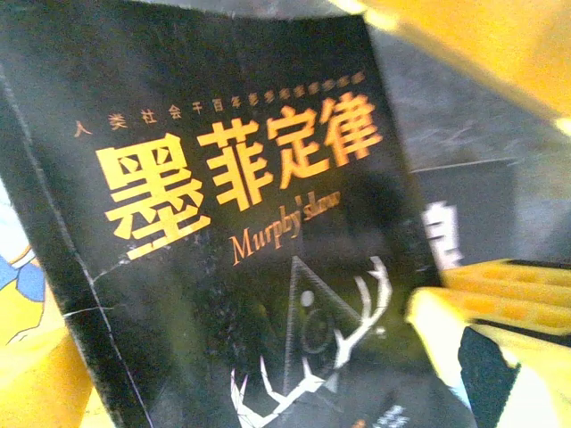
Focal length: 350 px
[request] Give the 3D distance separating the point at x=141, y=236 and the point at x=281, y=77. Use centimetres. A rough figure will do.
[reply] 8 centimeters.
[request] Check which of the point at x=144, y=139 and the point at x=288, y=339 is farther from the camera.
[reply] The point at x=288, y=339.
[request] Report the depth value at the point at x=281, y=77. Use centimetres. A rough figure will do.
[reply] 13 centimeters.
[request] What's the spatial distance between the point at x=487, y=63 and the point at x=235, y=323 in centimetres? A rough figure will do.
[reply] 21 centimeters.
[request] Could you tell me how far apart the point at x=288, y=339 and the point at x=144, y=139 really are in centimetres? A rough figure will do.
[reply] 9 centimeters.
